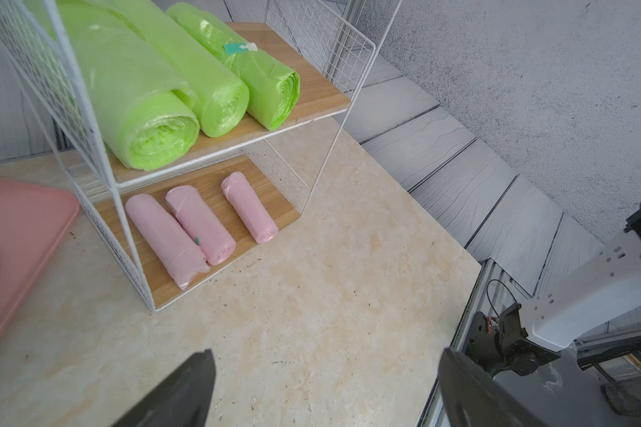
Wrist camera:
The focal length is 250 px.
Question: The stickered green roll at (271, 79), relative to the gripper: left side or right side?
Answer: left

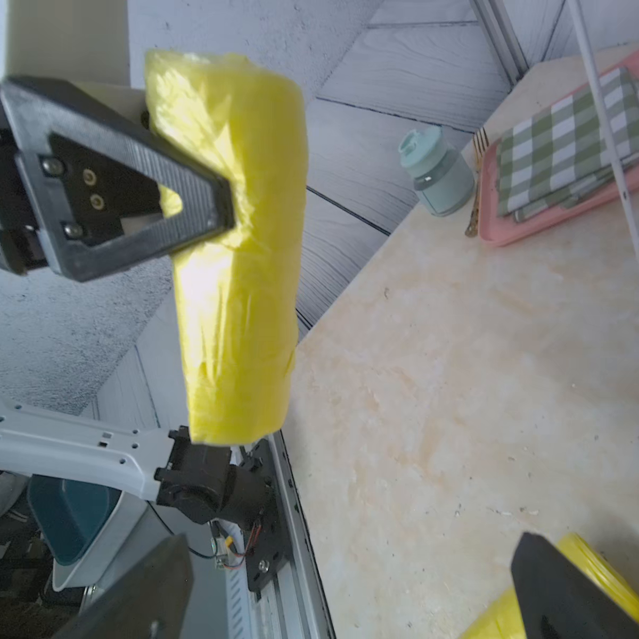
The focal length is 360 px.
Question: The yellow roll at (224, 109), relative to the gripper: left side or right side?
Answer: left

